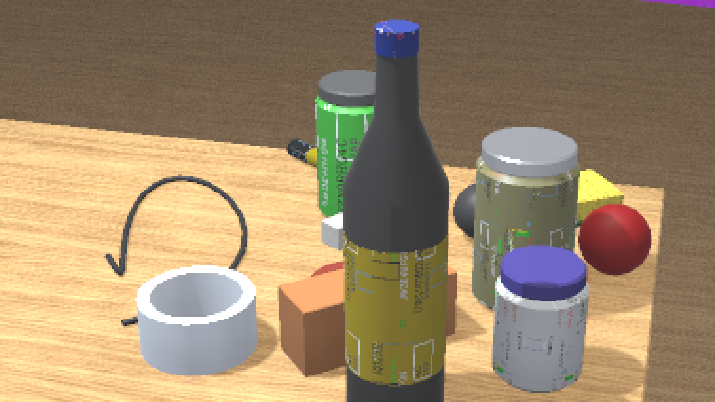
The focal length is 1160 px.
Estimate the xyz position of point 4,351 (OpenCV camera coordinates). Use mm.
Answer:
(-291, 125, 974)

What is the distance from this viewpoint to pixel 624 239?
1.04 meters

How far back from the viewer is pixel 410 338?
0.83 m

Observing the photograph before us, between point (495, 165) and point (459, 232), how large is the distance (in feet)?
0.69

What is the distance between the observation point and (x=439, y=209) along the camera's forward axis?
31.61 inches

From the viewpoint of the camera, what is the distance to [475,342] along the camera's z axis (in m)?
0.97

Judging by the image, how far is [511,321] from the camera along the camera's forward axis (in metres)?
0.89

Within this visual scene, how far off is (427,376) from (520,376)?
3.44 inches

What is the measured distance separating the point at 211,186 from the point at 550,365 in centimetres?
50.0

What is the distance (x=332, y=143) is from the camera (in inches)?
45.08

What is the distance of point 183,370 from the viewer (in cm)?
93.5

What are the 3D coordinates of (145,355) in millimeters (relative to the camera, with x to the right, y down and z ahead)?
(-173, 127, 956)

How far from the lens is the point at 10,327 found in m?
1.01

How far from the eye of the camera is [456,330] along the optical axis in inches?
39.07

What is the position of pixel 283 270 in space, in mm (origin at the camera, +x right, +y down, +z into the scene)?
(-69, 65, 1095)
